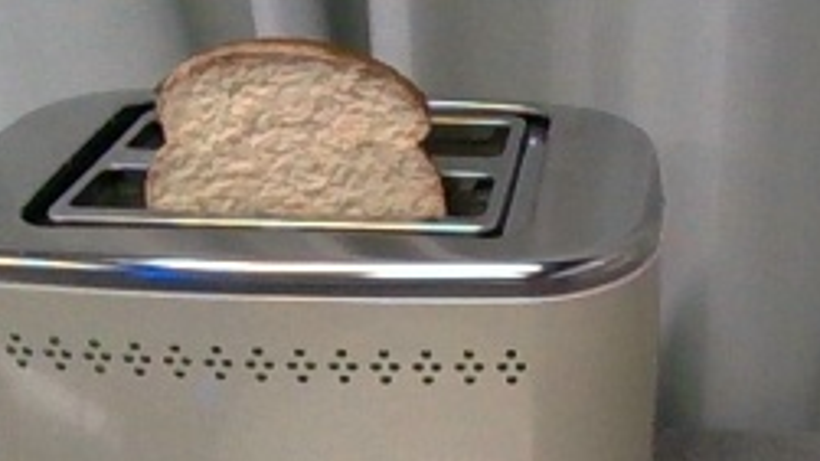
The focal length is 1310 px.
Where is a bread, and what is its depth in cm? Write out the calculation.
Position in the image: (285, 132)
Opposite edges: (163, 125), (427, 133)
Size in the image = √((427 - 163)² + (133 - 125)²) = 264 px
Physical size ≈ 9.0 cm
Depth = focal length × physical size / size in the image = 1310 × 9.0 / 264 = 44.7 cm
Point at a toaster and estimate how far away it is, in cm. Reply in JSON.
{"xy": [279, 446], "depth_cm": 43.2}
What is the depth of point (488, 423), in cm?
42.6
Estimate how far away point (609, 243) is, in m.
0.416
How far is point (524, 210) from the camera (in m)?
0.434
